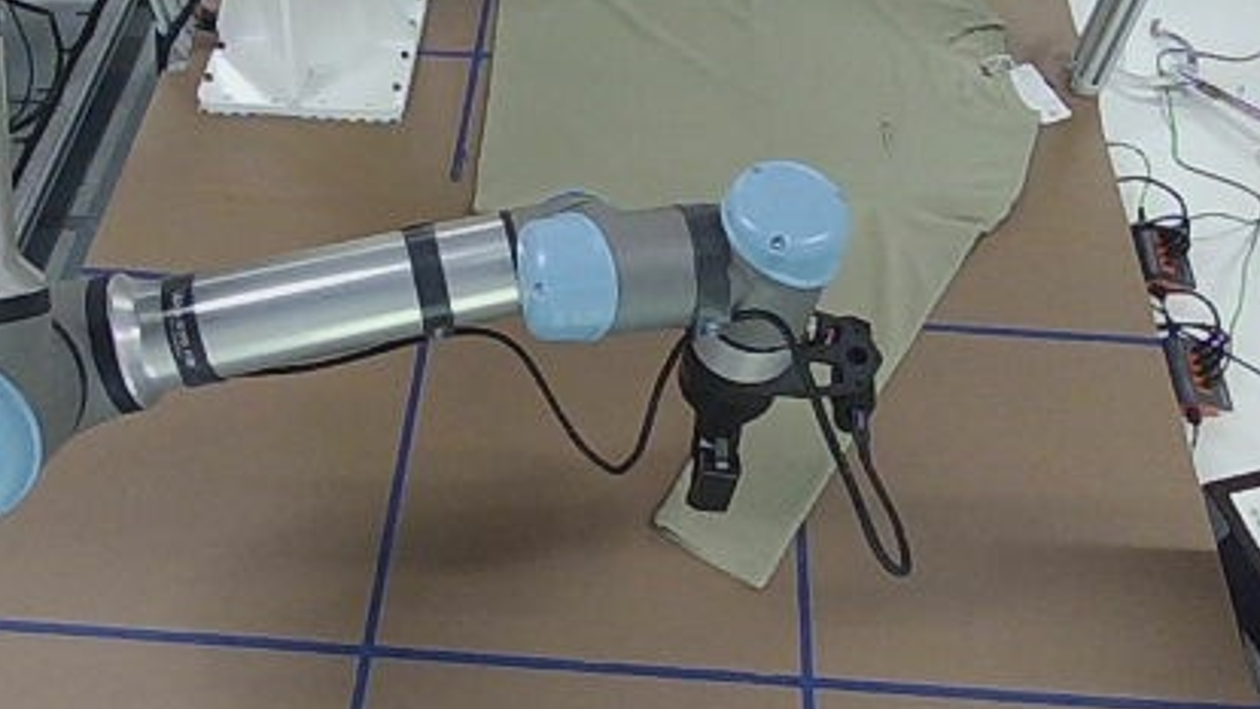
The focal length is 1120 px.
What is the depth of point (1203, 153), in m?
1.516
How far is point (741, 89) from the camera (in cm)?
144.1
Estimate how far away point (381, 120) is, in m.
1.402
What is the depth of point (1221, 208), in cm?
146.0
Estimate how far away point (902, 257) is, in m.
1.280
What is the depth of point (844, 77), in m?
1.452
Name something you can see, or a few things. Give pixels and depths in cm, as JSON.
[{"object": "olive green long-sleeve shirt", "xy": [835, 38], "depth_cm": 150.0}, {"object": "long metal reacher stick", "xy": [1179, 59], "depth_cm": 162.5}, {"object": "white paper clothing tag", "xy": [1033, 86], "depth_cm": 144.0}, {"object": "red electronics board", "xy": [1161, 247], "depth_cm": 137.6}]
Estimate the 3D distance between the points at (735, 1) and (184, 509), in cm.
97.1
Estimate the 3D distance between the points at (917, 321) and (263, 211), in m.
0.757
